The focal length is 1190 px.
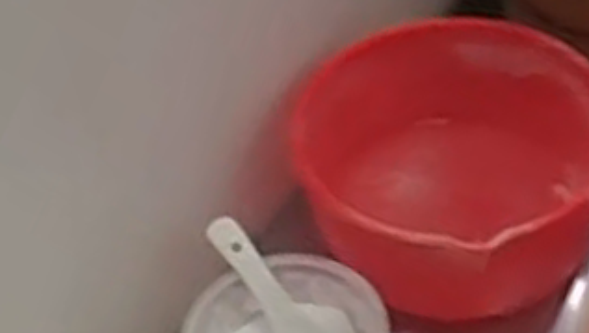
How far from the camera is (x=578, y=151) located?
828 millimetres

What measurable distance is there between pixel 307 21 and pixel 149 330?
0.263 meters

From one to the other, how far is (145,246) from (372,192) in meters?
0.160

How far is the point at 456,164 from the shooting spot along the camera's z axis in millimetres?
836

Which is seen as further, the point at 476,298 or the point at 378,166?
the point at 378,166

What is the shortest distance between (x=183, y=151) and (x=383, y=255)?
15.9 cm

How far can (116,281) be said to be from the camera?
2.573 ft

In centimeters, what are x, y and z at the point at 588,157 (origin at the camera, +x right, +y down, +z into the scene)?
(20.8, -0.7, 82.9)

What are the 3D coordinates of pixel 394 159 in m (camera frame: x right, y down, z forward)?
(0.070, -0.005, 0.834)

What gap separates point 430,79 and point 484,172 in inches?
3.03

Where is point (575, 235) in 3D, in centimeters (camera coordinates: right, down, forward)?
(17.7, 4.3, 73.9)

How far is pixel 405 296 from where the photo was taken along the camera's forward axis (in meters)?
0.743

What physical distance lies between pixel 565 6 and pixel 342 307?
29.5cm

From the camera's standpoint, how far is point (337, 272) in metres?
0.705

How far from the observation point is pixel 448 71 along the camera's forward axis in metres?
0.821

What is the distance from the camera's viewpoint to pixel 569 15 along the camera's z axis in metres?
0.855

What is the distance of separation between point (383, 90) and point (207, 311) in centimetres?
21.4

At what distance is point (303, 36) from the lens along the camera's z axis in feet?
2.950

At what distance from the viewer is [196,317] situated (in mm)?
701

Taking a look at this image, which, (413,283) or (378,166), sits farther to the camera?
(378,166)
